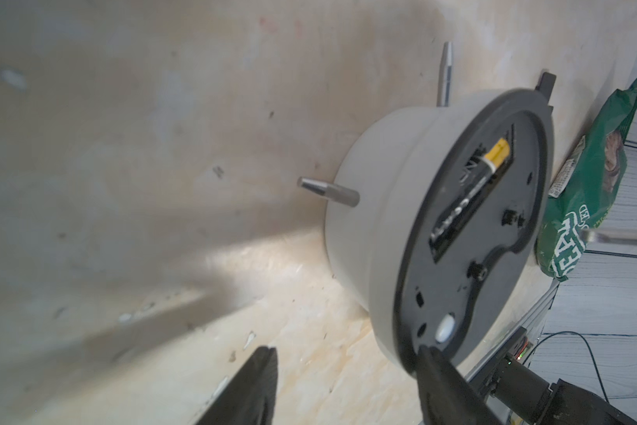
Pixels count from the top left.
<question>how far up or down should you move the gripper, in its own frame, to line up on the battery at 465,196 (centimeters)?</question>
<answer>5.0 centimeters up</answer>
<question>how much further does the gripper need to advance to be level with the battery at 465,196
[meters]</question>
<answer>Around 0.018 meters</answer>
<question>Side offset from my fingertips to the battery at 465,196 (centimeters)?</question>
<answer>4.3 centimeters to the right</answer>
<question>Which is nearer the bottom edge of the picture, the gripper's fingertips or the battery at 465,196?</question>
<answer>The gripper's fingertips</answer>
